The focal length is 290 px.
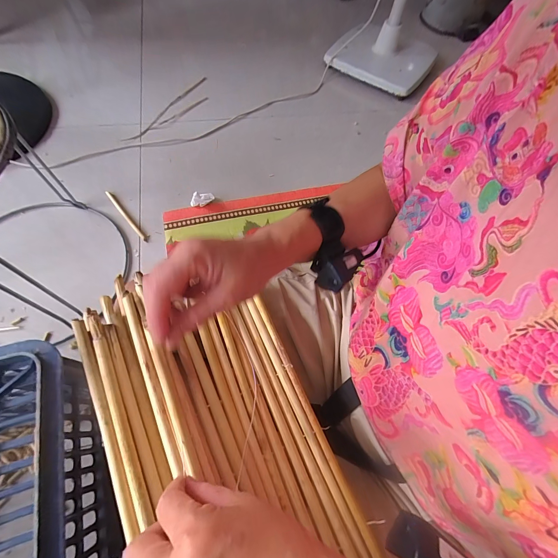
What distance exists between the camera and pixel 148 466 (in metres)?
0.270

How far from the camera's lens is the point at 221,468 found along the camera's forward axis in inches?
11.19

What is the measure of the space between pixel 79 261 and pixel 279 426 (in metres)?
0.544

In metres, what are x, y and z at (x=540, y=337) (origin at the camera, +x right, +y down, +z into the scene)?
(0.150, 0.034, 0.169)

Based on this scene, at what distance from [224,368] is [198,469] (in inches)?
4.23

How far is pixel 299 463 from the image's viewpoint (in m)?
0.319

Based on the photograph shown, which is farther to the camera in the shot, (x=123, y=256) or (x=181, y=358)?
(x=123, y=256)

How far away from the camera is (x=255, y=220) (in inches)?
27.99

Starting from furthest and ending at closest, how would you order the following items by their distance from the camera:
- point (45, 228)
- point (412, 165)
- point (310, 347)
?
point (45, 228) > point (310, 347) > point (412, 165)

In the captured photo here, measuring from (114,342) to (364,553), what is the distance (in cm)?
33.3

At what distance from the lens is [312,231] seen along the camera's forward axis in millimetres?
304

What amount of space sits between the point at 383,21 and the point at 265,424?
1.251 metres

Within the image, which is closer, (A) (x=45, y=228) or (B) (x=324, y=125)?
(A) (x=45, y=228)

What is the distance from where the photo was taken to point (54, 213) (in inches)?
26.50

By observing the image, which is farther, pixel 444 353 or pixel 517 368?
pixel 444 353

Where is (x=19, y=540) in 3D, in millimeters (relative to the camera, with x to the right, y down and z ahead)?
(-207, 209, 234)

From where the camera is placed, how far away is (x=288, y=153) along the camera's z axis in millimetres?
874

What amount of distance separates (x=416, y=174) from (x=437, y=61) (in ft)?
3.630

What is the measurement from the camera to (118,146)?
0.788m

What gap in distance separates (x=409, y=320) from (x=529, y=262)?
114 mm

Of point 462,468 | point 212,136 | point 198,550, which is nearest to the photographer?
point 198,550

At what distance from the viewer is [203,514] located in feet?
0.597

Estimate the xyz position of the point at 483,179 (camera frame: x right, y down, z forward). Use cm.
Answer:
(14.3, -7.0, 20.6)
